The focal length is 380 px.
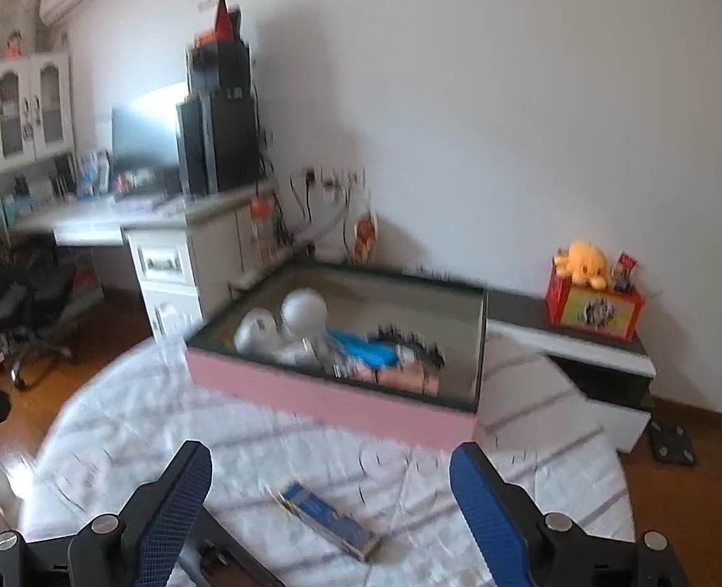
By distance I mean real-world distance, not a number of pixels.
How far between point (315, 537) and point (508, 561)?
196mm

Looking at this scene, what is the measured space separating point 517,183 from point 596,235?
0.339 m

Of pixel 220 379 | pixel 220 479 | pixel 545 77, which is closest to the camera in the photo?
pixel 220 479

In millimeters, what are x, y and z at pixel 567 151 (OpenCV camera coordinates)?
(699, -503, 1088)

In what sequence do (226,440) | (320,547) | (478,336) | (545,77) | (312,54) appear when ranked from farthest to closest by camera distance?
1. (312,54)
2. (545,77)
3. (478,336)
4. (226,440)
5. (320,547)

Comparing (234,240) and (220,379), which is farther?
(234,240)

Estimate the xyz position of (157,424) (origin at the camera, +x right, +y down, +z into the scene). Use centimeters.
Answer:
(-18.7, 11.6, 29.6)

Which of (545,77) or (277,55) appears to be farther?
(277,55)

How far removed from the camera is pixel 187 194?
1209 millimetres

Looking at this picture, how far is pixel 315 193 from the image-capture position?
1.427 metres

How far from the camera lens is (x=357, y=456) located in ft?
0.932

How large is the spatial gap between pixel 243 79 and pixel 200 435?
1324mm

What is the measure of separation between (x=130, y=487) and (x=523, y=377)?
0.394 meters

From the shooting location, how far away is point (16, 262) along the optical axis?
1440 millimetres

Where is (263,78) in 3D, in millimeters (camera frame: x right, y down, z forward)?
(-358, -867, 1298)

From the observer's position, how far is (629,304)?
1010mm

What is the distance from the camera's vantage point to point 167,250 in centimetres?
107.8

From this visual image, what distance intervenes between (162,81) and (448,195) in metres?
1.393

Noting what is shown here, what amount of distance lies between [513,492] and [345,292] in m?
0.446

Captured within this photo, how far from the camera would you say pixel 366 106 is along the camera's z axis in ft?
4.082

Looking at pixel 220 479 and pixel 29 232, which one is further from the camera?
pixel 29 232

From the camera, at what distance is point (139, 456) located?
26.1 centimetres

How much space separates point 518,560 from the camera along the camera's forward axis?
6.0 centimetres
